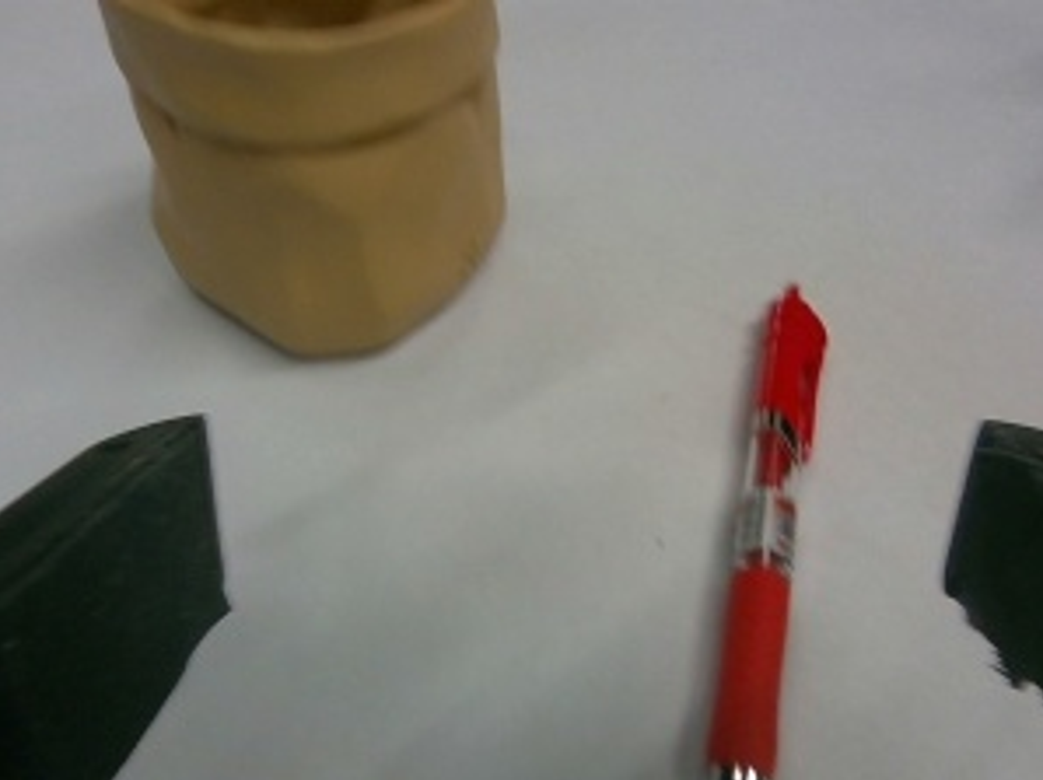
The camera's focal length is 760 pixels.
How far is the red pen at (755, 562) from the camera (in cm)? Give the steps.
True size ≈ 1.2 cm
Edges: (734, 560), (793, 567)
Apparent size = √((793 - 734)² + (567 - 560)²) = 59 px
Depth = focal length · true size / apparent size = 760 · 1.2 / 59 = 15.5 cm
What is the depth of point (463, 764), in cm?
13.2
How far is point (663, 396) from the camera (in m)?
0.191
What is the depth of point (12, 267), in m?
0.201
